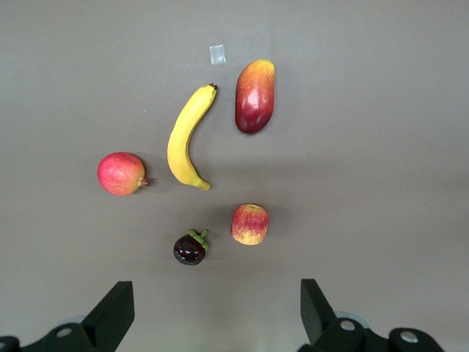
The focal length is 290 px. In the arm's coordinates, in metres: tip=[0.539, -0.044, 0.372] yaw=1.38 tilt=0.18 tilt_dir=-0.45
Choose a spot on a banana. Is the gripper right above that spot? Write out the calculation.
Banana: at (199, 103)
Going straight down, the gripper lands at: (240, 159)
Error right in the picture ≈ -0.066 m
Error up in the picture ≈ 0.103 m
Picture right, in the arm's axes = (cos(yaw), sin(yaw)) = (cos(1.38), sin(1.38)) = (0.190, 0.982)
Picture up, in the arm's axes = (-sin(yaw), cos(yaw)) = (-0.982, 0.190)
Move = error right × picture right + error up × picture up = -0.066 × (0.190, 0.982) + 0.103 × (-0.982, 0.190) = (-0.114, -0.045) m
Target = tip + move = (0.539, -0.044) + (-0.114, -0.045) = (0.425, -0.089) m
Length of the move = √((-0.114)² + (-0.045)²) = 0.123 m
Lined up (within 0.02 m)? 0.123 ≥ 0.02, so no
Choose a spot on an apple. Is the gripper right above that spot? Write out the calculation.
Apple: at (250, 221)
Going straight down, the gripper lands at: (240, 159)
Error right in the picture ≈ 0.017 m
Error up in the picture ≈ -0.100 m
Picture right, in the arm's axes = (cos(yaw), sin(yaw)) = (cos(1.38), sin(1.38)) = (0.190, 0.982)
Picture up, in the arm's axes = (-sin(yaw), cos(yaw)) = (-0.982, 0.190)
Move = error right × picture right + error up × picture up = 0.017 × (0.190, 0.982) + (-0.100) × (-0.982, 0.190) = (0.101, -0.002) m
Target = tip + move = (0.539, -0.044) + (0.101, -0.002) = (0.640, -0.046) m
Length of the move = √(0.101² + (-0.002)²) = 0.101 m
Lined up (within 0.02 m)? 0.101 ≥ 0.02, so no
